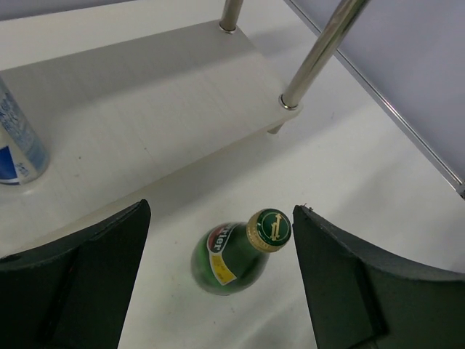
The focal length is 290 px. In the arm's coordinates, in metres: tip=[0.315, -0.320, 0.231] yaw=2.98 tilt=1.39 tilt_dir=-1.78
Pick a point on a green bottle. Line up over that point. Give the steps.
Green bottle: at (229, 257)
Where the gripper would land: (176, 276)
Gap right in the picture ≈ 0.028 m
Gap up in the picture ≈ -0.005 m (as if seen from straight overhead; perspective puts the point's pixel above the landing spot)
Picture right, in the arm's axes = (cos(yaw), sin(yaw)) = (cos(2.98), sin(2.98)) = (-0.987, 0.161)
Picture up, in the arm's axes = (-sin(yaw), cos(yaw)) = (-0.161, -0.987)
Move = gap right · picture right + gap up · picture up = 0.028 · (-0.987, 0.161) + (-0.005) · (-0.161, -0.987) = (-0.027, 0.009) m
New position = tip + move = (0.315, -0.320) + (-0.027, 0.009) = (0.288, -0.311) m
Distance to move = √((-0.027)² + 0.009²) = 0.028 m
Lined up already (within 0.02 m)? 0.028 ≥ 0.02, so no
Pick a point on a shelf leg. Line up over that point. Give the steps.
Shelf leg: at (347, 11)
Where the gripper would land: (176, 276)
Gap right in the picture ≈ 0.120 m
Gap up in the picture ≈ 0.225 m
Picture right, in the arm's axes = (cos(yaw), sin(yaw)) = (cos(2.98), sin(2.98)) = (-0.987, 0.161)
Picture up, in the arm's axes = (-sin(yaw), cos(yaw)) = (-0.161, -0.987)
Move = gap right · picture right + gap up · picture up = 0.120 · (-0.987, 0.161) + 0.225 · (-0.161, -0.987) = (-0.155, -0.203) m
New position = tip + move = (0.315, -0.320) + (-0.155, -0.203) = (0.160, -0.523) m
Distance to move = √((-0.155)² + (-0.203)²) = 0.255 m
Lined up already (within 0.02 m)? 0.255 ≥ 0.02, so no
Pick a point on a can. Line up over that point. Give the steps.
Can: at (25, 158)
Where the gripper would land: (176, 276)
Gap right in the picture ≈ -0.148 m
Gap up in the picture ≈ 0.070 m
Picture right, in the arm's axes = (cos(yaw), sin(yaw)) = (cos(2.98), sin(2.98)) = (-0.987, 0.161)
Picture up, in the arm's axes = (-sin(yaw), cos(yaw)) = (-0.161, -0.987)
Move = gap right · picture right + gap up · picture up = -0.148 · (-0.987, 0.161) + 0.070 · (-0.161, -0.987) = (0.135, -0.093) m
New position = tip + move = (0.315, -0.320) + (0.135, -0.093) = (0.450, -0.413) m
Distance to move = √(0.135² + (-0.093)²) = 0.164 m
Lined up already (within 0.02 m)? 0.164 ≥ 0.02, so no
